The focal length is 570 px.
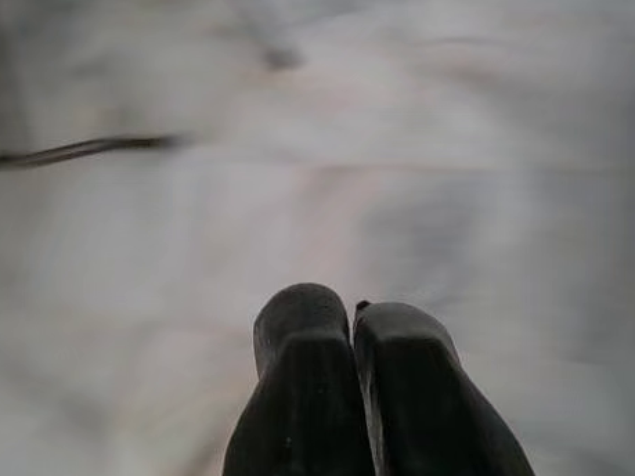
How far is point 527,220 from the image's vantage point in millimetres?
801

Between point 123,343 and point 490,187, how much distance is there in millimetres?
579

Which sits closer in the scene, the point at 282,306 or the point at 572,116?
the point at 282,306

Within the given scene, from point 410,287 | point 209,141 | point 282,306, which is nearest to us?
point 282,306

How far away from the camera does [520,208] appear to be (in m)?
0.80

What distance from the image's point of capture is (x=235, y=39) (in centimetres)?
93.7

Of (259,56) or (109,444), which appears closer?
(109,444)

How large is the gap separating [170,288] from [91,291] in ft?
0.44

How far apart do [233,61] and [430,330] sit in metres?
0.91

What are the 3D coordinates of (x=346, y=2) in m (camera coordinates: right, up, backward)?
(0.046, 0.374, -0.909)

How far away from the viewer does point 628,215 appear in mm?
818

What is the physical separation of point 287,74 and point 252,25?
11.8cm

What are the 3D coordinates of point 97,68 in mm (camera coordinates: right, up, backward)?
(-390, 300, -993)

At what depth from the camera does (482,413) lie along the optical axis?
0.218 ft

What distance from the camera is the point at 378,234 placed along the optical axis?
80.0cm

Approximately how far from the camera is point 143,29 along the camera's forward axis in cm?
99.4

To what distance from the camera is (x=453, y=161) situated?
813 millimetres

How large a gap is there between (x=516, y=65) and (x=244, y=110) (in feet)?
1.35

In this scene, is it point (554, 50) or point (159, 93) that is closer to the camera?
point (554, 50)

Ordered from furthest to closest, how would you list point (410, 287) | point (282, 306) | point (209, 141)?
point (209, 141) → point (410, 287) → point (282, 306)

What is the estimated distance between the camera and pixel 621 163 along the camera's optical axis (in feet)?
2.68

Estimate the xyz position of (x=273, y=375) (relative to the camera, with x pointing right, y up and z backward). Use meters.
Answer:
(-0.005, -0.017, -0.069)

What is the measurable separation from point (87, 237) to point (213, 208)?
0.22 metres
